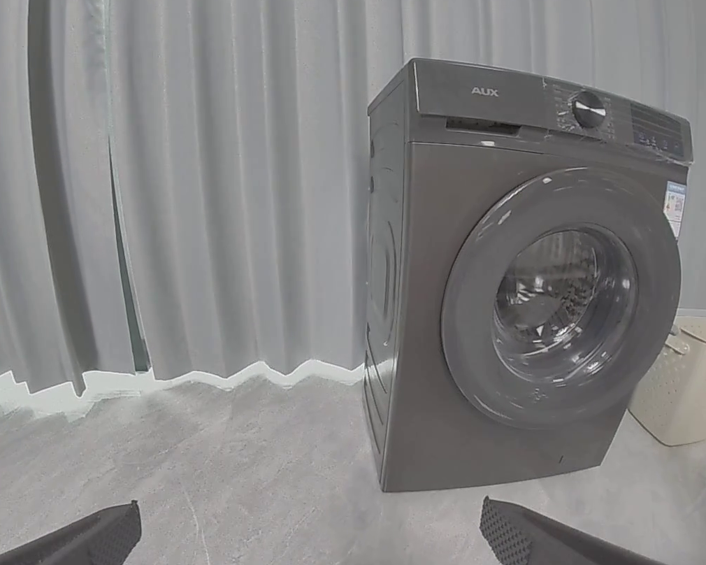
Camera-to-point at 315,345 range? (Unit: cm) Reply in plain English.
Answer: Estimated at 122.0 cm.
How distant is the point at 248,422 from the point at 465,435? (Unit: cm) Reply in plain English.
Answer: That's roughly 60.9 cm.
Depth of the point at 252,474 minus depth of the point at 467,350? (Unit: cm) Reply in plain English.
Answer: Roughly 18.4 cm.
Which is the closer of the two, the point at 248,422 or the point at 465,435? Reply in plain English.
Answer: It's the point at 465,435.
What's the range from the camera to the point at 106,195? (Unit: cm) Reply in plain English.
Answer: It's about 90.7 cm away.
